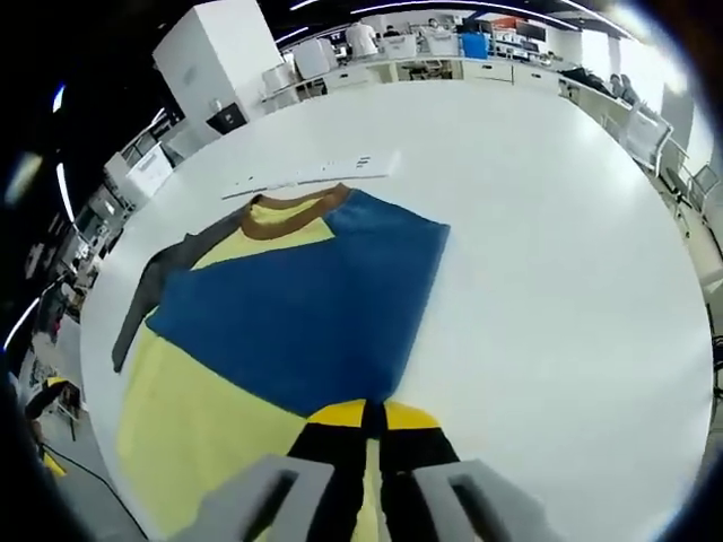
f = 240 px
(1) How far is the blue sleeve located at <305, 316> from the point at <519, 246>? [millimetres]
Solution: 163
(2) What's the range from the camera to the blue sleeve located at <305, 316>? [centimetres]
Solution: 15.0
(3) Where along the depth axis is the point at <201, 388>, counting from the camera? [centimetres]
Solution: 14.8
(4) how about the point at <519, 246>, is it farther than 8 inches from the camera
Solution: No.
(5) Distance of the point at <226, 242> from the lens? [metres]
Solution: 0.242
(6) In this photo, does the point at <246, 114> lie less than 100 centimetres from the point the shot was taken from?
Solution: No.
